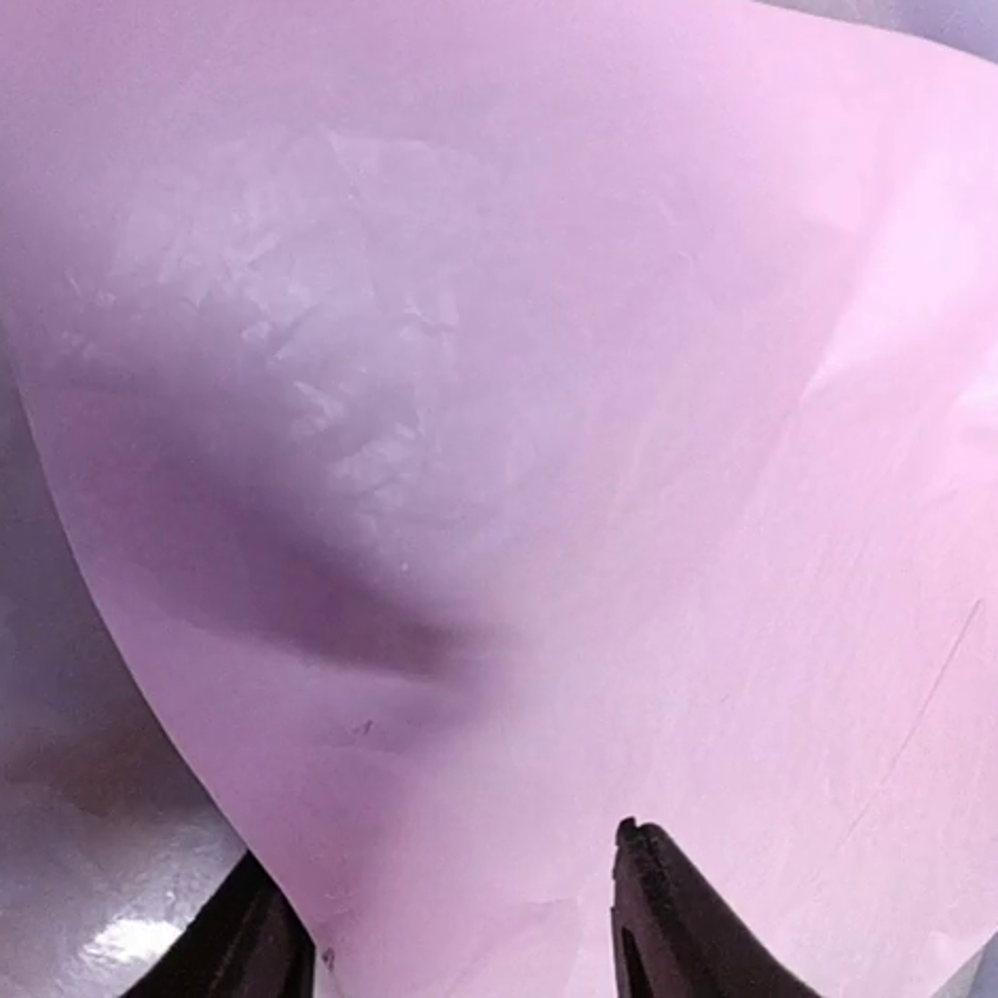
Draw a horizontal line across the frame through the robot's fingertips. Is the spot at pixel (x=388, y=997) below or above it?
Below
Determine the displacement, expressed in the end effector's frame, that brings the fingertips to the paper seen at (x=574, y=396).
20 millimetres right, 46 millimetres up, 59 millimetres forward
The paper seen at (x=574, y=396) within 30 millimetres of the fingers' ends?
Nope
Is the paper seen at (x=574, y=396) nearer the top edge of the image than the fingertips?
Yep
